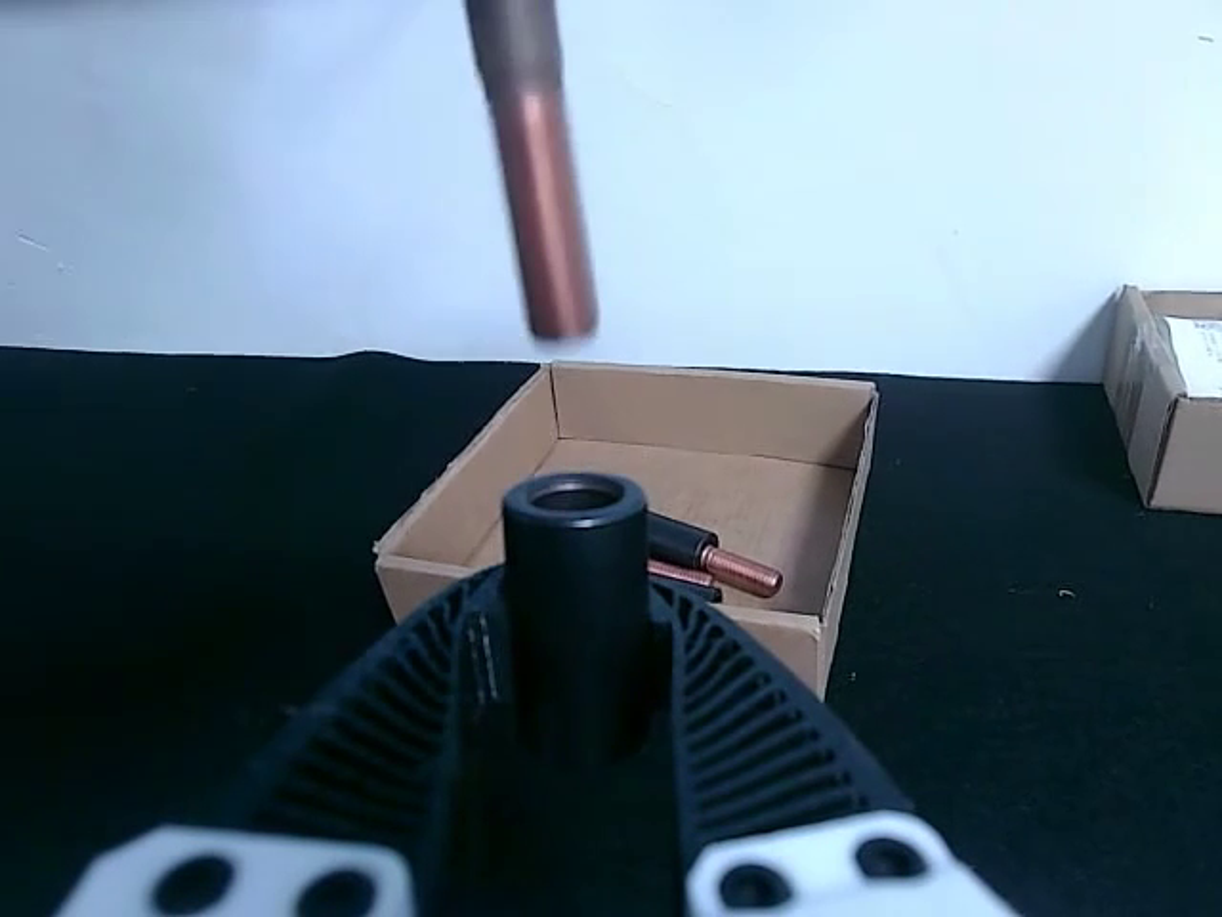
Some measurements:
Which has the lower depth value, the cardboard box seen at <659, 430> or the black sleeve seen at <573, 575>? The black sleeve.
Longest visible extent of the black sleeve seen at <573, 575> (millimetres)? 39 millimetres.
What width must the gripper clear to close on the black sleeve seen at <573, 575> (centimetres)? 1.8 centimetres.
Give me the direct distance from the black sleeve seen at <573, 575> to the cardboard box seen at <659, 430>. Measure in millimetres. 302 millimetres.
